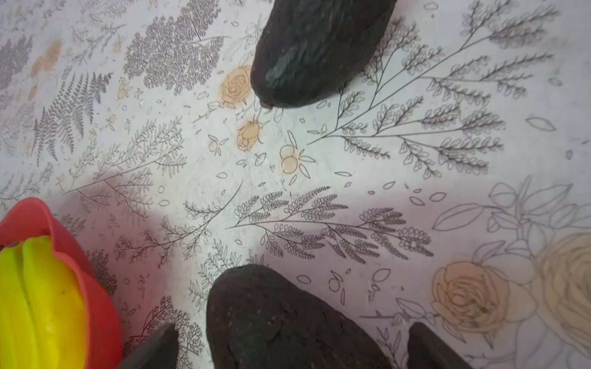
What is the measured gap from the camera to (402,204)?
0.400ft

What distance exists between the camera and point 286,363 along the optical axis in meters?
0.086

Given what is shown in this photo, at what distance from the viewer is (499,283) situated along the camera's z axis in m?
0.100

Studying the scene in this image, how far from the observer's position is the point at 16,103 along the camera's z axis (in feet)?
1.181

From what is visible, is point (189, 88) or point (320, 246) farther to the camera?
point (189, 88)

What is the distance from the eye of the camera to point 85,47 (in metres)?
0.304

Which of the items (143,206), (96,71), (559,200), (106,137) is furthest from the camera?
(96,71)

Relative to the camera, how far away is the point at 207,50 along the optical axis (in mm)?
207

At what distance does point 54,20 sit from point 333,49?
462 mm

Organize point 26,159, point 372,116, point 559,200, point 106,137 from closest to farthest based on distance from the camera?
1. point 559,200
2. point 372,116
3. point 106,137
4. point 26,159

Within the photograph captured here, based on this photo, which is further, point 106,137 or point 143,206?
point 106,137

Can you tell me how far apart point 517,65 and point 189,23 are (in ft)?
0.766

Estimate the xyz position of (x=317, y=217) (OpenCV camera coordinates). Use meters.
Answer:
(0.012, 0.017, 0.138)

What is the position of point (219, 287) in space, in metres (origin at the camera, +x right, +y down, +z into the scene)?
(-0.035, 0.044, 0.114)

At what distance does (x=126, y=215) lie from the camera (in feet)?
0.679

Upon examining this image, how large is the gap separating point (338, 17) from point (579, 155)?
0.108m

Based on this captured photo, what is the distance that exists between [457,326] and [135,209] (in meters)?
0.223

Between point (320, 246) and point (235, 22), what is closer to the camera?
point (320, 246)

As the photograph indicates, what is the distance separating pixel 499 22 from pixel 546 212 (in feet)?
0.275

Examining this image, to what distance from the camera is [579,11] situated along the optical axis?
11.1 cm

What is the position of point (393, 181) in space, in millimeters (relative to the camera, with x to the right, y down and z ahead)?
(48, -1, 126)

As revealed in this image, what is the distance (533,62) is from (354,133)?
3.13 inches

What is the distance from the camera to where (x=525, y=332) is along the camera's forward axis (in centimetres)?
9.4
